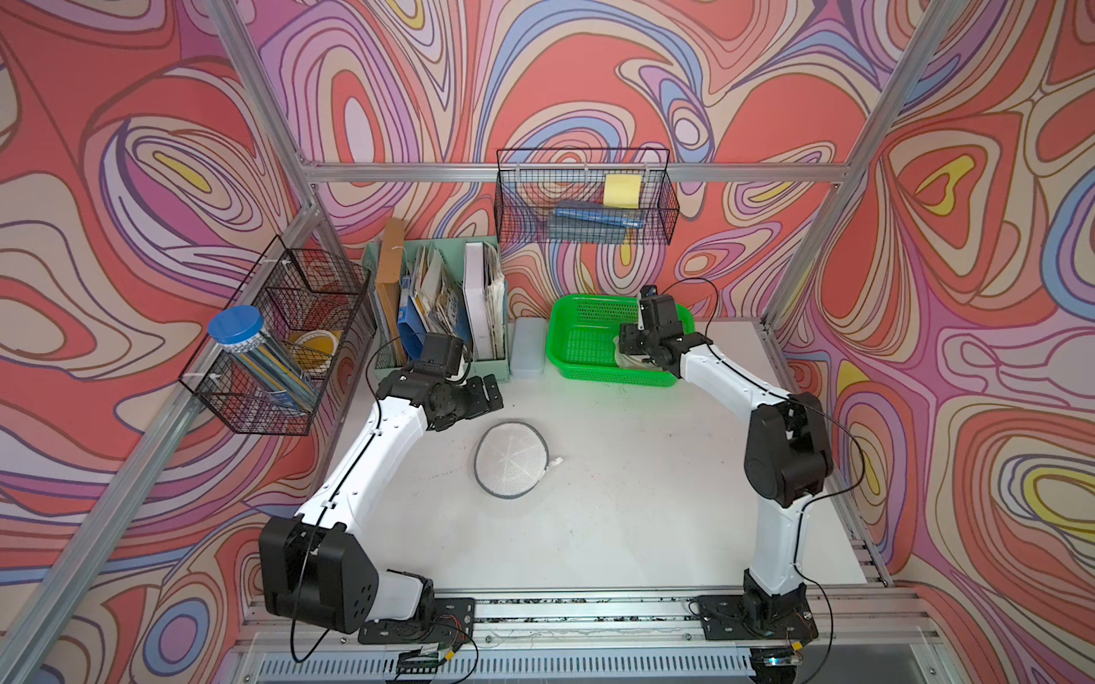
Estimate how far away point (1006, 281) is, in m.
0.611
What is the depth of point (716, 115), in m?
0.849
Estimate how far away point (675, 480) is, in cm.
91.6
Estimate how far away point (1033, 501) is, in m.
0.582
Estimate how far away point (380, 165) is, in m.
0.909
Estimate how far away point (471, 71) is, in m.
0.793
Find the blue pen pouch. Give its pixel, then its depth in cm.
(585, 213), 89.2 cm
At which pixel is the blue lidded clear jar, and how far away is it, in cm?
(240, 331), 57.8 cm
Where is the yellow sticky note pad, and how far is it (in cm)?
(621, 191), 90.5 cm
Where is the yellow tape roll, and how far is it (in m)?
(314, 350), 0.713 m
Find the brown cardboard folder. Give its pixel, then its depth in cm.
(391, 271), 85.8 cm
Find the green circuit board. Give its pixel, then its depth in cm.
(414, 661), 73.5 cm
